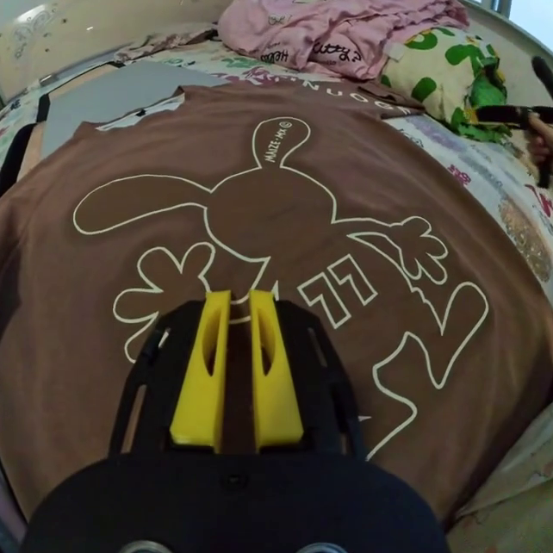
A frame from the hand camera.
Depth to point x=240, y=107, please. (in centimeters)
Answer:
47 cm.
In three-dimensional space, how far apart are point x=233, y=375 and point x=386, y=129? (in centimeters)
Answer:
59 cm.
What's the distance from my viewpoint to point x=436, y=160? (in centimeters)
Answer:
45 cm.
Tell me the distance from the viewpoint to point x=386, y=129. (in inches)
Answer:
19 in.
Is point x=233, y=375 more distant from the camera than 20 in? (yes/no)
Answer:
No.
